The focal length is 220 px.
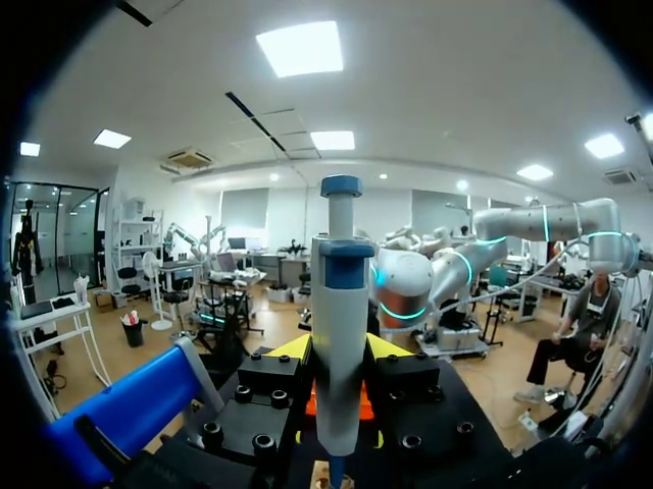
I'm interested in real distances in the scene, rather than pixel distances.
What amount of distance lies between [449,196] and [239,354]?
556.4 cm

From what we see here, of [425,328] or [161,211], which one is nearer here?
[425,328]

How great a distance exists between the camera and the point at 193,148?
2626 millimetres

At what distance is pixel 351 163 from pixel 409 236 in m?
1.841

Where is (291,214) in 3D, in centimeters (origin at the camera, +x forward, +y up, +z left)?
(518.2, 100.0, 111.2)

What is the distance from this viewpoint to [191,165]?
328.6 centimetres

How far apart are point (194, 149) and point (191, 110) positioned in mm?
1263

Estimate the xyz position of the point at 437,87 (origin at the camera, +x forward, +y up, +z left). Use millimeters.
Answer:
(1396, 1568, -935)

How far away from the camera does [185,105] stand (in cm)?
149.5

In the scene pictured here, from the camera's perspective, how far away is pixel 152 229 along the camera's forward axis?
341.9 cm

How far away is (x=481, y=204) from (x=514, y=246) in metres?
1.525

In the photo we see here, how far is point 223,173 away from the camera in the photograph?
3.800 m

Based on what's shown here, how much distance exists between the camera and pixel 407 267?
36.6 cm

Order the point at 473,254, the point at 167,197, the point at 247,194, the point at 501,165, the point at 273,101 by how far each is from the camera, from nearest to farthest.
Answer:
1. the point at 473,254
2. the point at 273,101
3. the point at 501,165
4. the point at 167,197
5. the point at 247,194

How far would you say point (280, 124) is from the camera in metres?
2.362

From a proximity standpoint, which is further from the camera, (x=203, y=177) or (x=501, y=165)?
(x=203, y=177)

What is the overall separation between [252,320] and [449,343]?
8.210 feet

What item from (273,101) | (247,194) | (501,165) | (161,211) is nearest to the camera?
(273,101)

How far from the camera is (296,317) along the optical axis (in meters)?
3.060

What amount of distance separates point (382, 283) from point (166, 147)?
3.825 metres

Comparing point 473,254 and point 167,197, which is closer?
point 473,254

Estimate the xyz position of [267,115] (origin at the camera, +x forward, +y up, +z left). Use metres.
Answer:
(2.099, 1.667, 0.820)

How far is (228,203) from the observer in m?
5.325
